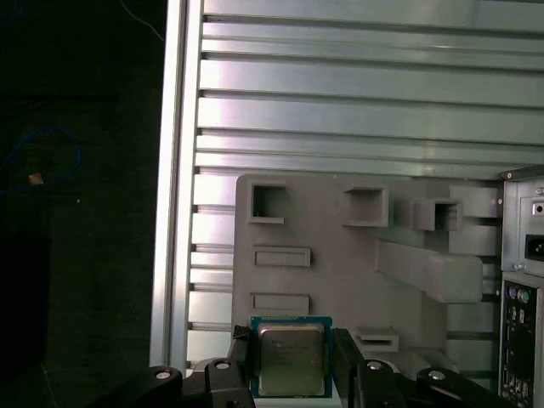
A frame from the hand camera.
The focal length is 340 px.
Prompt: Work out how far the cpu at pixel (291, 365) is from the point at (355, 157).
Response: 24.6 cm.

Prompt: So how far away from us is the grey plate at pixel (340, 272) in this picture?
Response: 33.8 cm.

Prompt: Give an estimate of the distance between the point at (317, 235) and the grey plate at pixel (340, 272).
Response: 4.4 cm.

